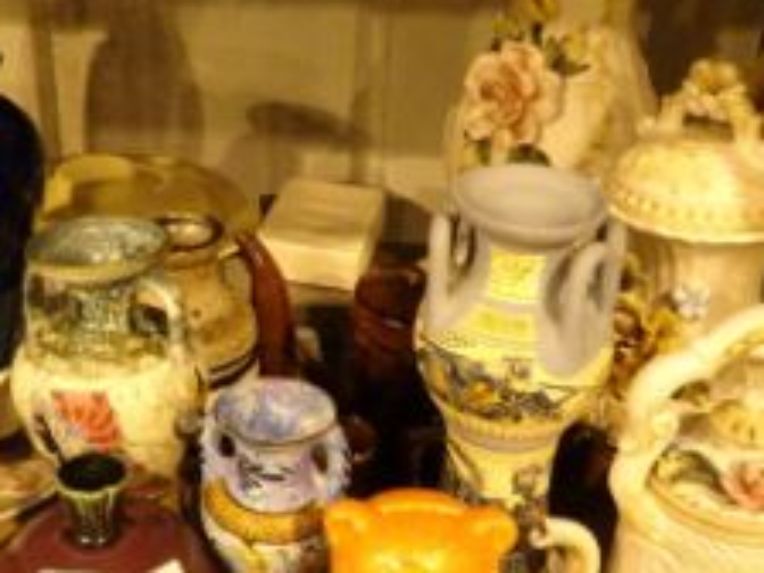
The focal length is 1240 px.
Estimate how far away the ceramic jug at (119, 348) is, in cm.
74.9
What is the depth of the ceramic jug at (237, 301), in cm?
84.8
